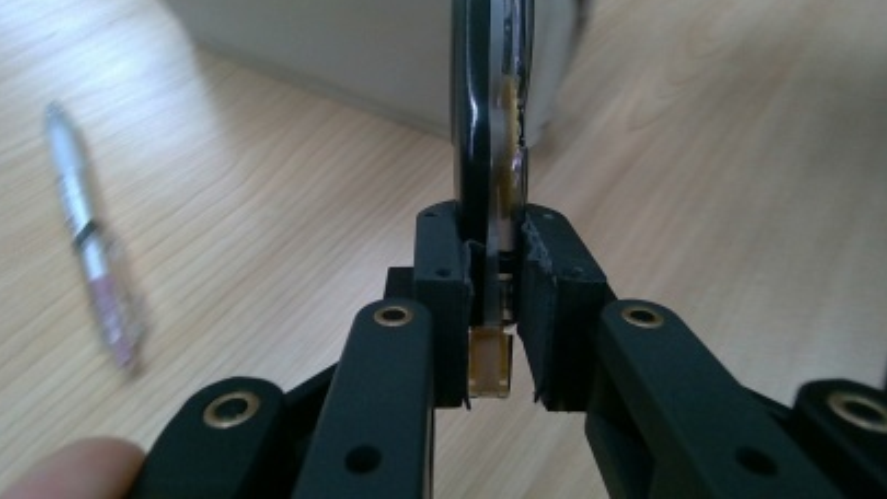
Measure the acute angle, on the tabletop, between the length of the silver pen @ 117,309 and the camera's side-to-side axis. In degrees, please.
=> about 58 deg
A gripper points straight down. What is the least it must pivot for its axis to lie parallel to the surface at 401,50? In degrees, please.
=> about 9 deg
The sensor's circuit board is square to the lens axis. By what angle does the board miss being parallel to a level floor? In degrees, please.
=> about 31 deg
